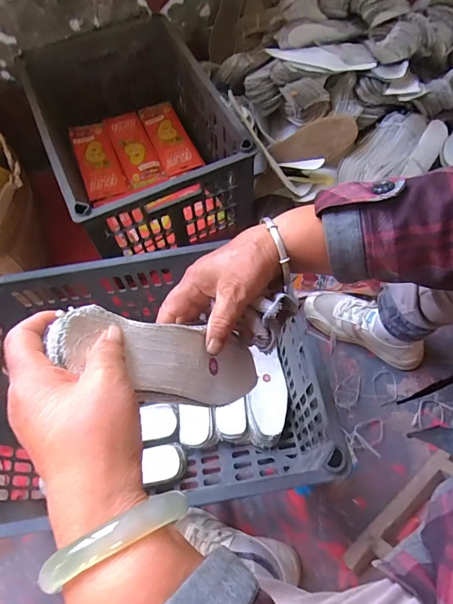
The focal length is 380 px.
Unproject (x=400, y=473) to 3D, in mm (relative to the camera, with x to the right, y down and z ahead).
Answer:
(306, 302, 673)

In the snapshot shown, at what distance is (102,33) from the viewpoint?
0.871m

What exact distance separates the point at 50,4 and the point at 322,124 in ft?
2.068

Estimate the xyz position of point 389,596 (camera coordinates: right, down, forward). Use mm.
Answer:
(131, 236, 307)

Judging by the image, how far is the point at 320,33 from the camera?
2.549ft

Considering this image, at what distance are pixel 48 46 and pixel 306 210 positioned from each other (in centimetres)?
81.5

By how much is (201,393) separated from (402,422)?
55.4 centimetres

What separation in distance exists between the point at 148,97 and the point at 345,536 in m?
1.096

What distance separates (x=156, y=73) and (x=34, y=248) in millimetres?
560

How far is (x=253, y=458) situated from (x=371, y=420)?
0.235 meters

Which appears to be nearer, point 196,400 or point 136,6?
point 196,400

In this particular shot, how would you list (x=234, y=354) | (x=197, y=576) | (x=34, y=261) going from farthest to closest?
(x=34, y=261)
(x=234, y=354)
(x=197, y=576)

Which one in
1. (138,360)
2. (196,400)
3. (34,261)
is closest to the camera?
(138,360)

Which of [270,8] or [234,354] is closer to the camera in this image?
[234,354]

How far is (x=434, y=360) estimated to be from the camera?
0.772 m

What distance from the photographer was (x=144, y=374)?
27.3 centimetres

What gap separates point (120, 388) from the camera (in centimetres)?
20.8

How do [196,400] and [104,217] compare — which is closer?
[196,400]

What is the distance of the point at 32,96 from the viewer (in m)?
0.770

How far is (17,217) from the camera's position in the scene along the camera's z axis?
71.6 centimetres

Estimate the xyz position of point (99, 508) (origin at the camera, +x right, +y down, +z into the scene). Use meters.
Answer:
(-0.059, 0.096, 0.178)

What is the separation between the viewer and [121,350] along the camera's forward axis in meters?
0.248

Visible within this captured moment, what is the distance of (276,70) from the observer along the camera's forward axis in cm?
77.0
